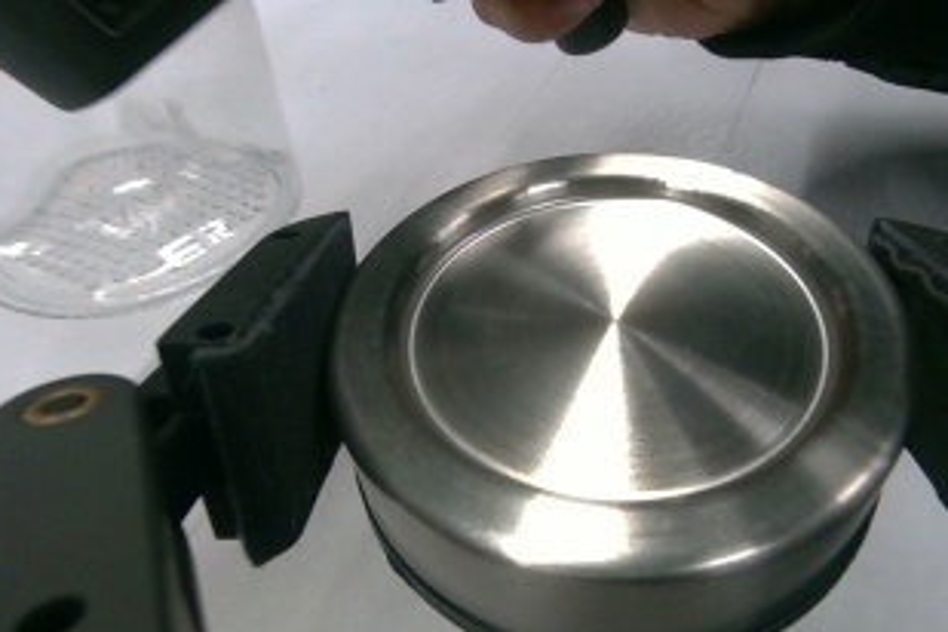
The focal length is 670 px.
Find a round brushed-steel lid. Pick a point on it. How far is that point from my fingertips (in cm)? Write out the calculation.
Where the fingertips would meet: pixel (597, 290), depth ≈ 10.8 cm
Round brushed-steel lid: pixel (618, 351), depth ≈ 9.0 cm
Ahead = object depth - fingertip depth = 9.0 - 10.8 = -1.8 cm
Right of the fingertips ≈ 0.2 cm
Down from the fingertips ≈ 0.9 cm
Distance = √(ahead² + right² + down²) = √((-1.8)² + 0.2² + 0.9²) = 2.0 cm
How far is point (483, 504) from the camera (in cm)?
7.3
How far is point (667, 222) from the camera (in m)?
0.105
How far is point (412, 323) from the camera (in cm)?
9.3
